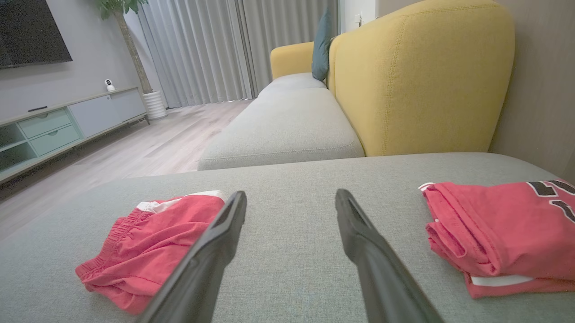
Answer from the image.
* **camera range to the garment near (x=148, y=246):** 0.9 ft.
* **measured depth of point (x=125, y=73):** 9.8 ft.
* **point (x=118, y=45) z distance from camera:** 9.4 ft.
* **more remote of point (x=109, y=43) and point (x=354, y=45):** Point (x=109, y=43).
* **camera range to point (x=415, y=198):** 1.1 ft.
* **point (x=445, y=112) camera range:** 1.7 ft.
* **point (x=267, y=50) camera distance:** 11.2 ft.
